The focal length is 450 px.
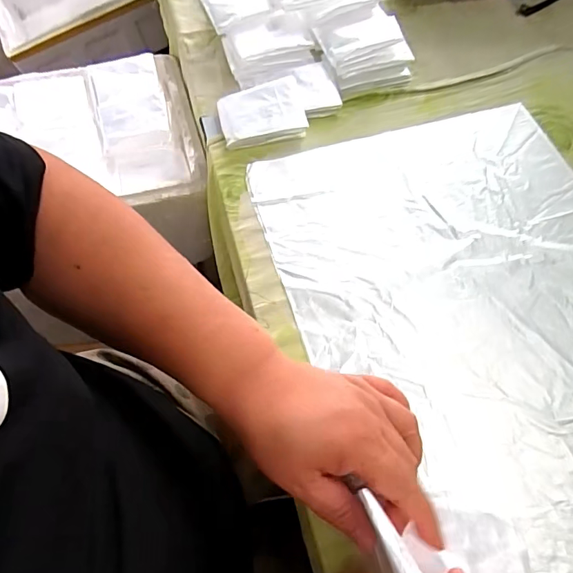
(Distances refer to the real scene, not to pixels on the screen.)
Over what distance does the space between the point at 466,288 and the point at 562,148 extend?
0.205 m

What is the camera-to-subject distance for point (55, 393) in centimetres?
19.8

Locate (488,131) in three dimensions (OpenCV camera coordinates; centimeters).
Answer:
(20.4, -15.9, 48.9)

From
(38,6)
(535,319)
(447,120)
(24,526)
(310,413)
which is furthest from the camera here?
(38,6)

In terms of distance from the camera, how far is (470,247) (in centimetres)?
42.6

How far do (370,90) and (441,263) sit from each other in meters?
0.227

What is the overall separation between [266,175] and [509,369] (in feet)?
0.918

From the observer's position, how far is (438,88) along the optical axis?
0.524 metres

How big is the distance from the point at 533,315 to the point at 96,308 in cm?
34.8

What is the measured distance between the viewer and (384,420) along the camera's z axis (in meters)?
0.296

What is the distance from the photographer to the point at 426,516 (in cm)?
27.6

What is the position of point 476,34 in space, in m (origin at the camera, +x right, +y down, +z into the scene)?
(0.223, -0.303, 0.572)

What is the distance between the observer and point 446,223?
43.7cm

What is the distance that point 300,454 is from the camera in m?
0.272

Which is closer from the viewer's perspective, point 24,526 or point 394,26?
point 24,526

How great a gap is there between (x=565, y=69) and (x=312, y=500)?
53.6 centimetres

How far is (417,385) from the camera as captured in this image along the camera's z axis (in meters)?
0.363

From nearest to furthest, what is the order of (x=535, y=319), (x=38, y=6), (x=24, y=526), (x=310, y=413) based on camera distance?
1. (x=24, y=526)
2. (x=310, y=413)
3. (x=535, y=319)
4. (x=38, y=6)

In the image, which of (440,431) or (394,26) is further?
(394,26)

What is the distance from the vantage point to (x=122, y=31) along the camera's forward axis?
1423 millimetres

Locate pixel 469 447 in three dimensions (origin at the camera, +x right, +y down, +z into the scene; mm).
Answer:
(132, 119, 342)

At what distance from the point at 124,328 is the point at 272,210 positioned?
0.202m

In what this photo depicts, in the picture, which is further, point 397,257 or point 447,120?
point 447,120
